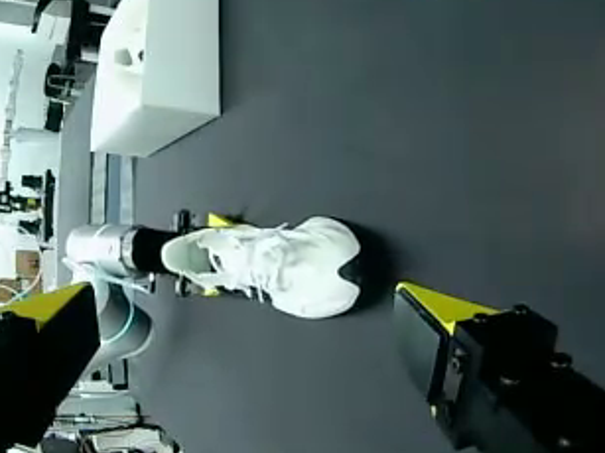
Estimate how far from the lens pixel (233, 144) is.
about 62.5 cm

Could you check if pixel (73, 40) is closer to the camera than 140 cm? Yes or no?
no

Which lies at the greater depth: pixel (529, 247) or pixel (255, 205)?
pixel (255, 205)

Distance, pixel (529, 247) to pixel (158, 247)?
about 50.3 cm

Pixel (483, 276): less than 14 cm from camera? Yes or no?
no

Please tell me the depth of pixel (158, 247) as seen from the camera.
about 60.5 cm

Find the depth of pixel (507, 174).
about 30.4 cm

